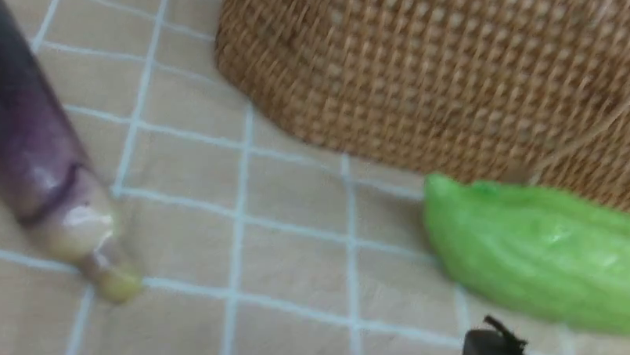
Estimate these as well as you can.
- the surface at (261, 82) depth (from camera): 33.1cm
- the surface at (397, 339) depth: 28.3cm
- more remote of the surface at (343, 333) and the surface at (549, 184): The surface at (549, 184)
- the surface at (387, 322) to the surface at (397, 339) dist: 0.8cm
